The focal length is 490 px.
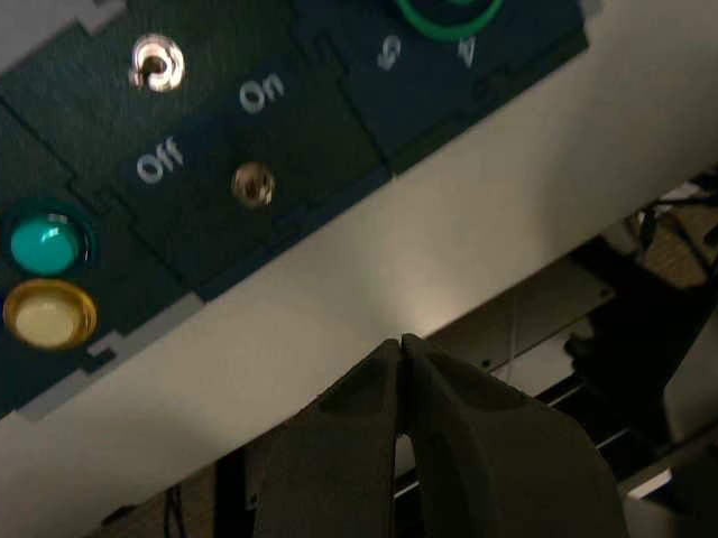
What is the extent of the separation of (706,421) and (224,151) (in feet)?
1.15

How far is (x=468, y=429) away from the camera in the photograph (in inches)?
3.17

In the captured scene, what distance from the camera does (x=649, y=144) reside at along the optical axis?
12.82 inches

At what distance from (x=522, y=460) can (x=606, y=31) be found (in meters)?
0.29

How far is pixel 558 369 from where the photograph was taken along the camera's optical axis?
0.47 metres

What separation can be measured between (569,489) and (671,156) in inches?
13.62

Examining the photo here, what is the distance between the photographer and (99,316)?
0.21 m

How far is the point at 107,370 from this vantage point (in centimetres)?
22.0

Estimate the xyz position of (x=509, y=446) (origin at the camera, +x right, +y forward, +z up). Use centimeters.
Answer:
(2.4, 7.5, -2.8)

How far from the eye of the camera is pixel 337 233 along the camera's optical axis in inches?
11.89

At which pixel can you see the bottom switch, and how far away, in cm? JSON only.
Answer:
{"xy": [252, 185], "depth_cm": 19.4}

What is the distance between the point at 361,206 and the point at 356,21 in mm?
130

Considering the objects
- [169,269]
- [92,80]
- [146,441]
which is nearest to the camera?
[92,80]

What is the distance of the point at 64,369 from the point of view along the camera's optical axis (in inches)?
8.44

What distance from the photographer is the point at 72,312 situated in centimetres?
19.6

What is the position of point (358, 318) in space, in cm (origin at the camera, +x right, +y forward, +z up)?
(0.0, 33.8, -3.5)

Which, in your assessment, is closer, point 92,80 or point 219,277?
point 92,80

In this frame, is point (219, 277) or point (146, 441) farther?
point (146, 441)
